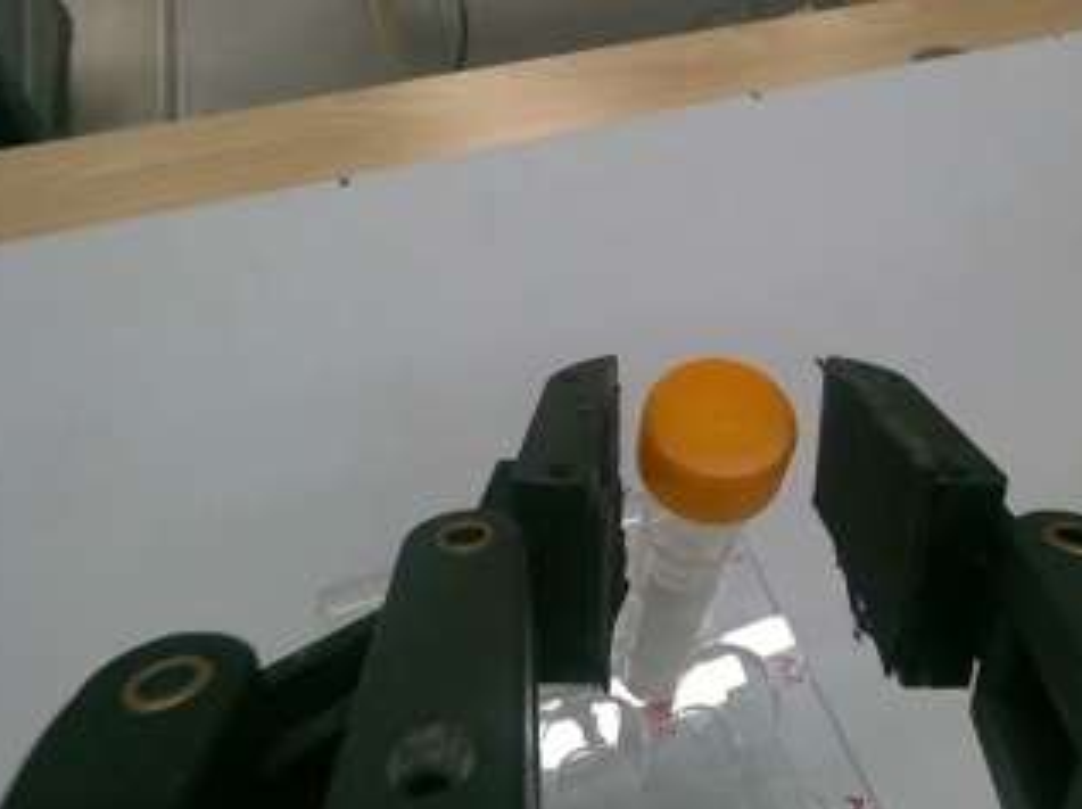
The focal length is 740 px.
I need the width of the orange cap at column 718, row 424. Tell me briefly. The width across the orange cap at column 718, row 424 works out to 2 cm.
Estimate how far from the lens the orange cap at column 718, row 424 is. Tell me briefly. The distance between the lens and the orange cap at column 718, row 424 is 9 cm.
